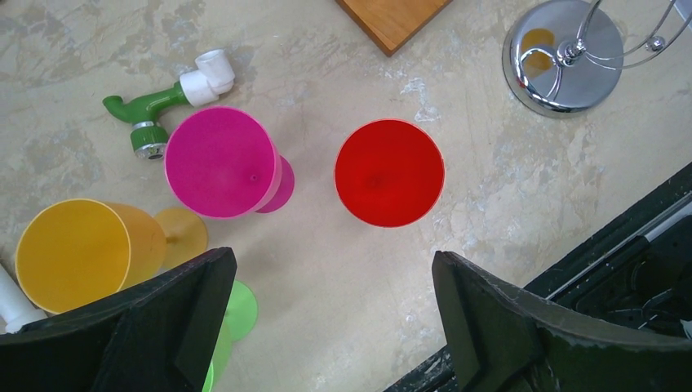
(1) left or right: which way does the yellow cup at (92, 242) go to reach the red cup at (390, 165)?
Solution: Right
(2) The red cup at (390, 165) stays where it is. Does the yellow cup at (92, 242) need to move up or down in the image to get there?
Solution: Up
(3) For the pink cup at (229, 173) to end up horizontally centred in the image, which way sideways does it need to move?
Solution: Right
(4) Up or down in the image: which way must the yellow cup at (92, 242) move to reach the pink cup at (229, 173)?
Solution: Up
